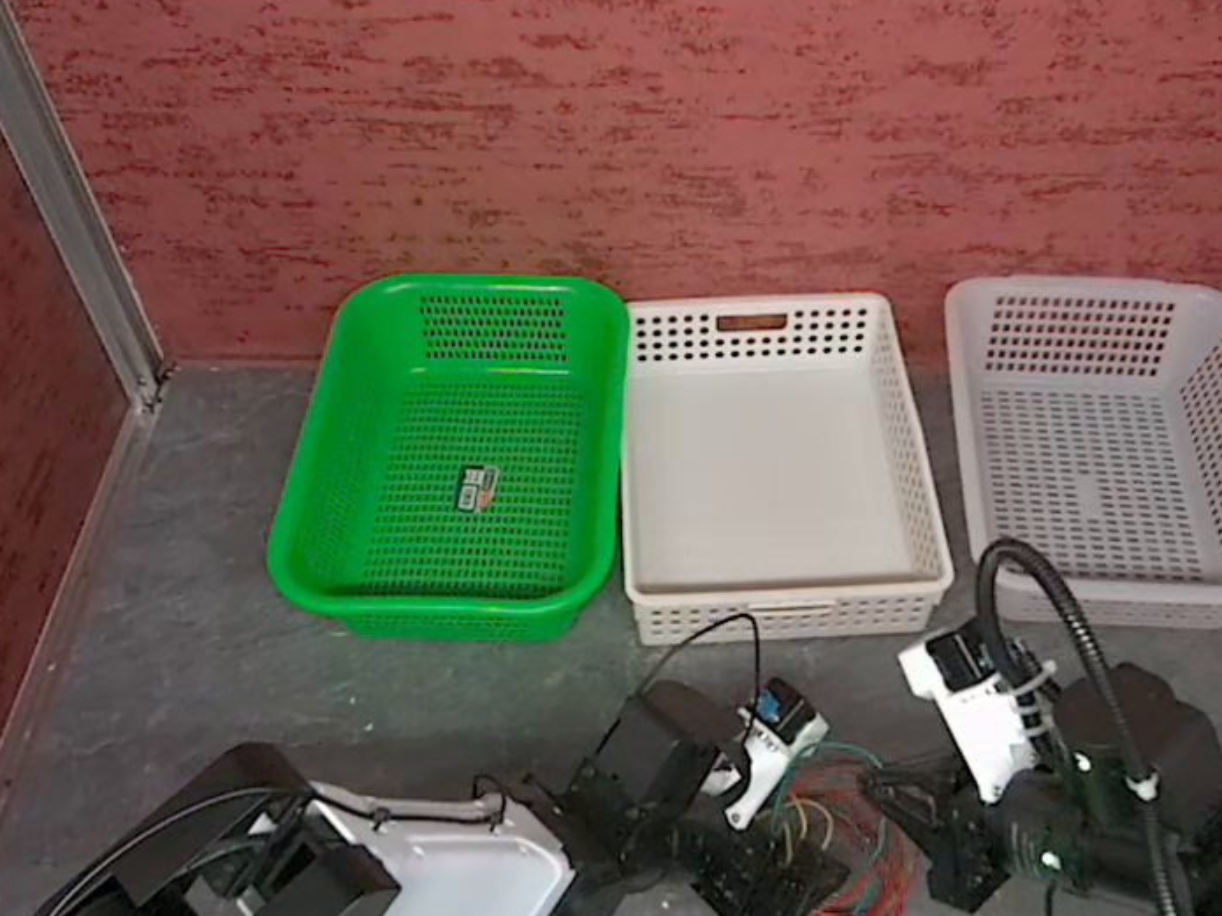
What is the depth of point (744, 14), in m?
0.99
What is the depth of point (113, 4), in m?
0.99
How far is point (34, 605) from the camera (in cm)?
109.9
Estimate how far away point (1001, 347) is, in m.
1.22
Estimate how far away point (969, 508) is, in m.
1.01
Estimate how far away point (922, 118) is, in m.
1.06
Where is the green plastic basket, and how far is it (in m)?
(454, 472), 1.164 m
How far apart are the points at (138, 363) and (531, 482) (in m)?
0.43
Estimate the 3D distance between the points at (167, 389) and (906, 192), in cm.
73.7
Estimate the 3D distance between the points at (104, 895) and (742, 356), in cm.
84.9
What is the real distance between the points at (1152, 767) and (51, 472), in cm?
96.1
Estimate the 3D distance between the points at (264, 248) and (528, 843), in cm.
73.9
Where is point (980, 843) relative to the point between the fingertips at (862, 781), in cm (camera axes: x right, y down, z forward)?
5.2, 1.3, -8.9
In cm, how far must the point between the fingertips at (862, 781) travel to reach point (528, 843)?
22.3
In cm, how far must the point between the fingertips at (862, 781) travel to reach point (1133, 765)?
23.2
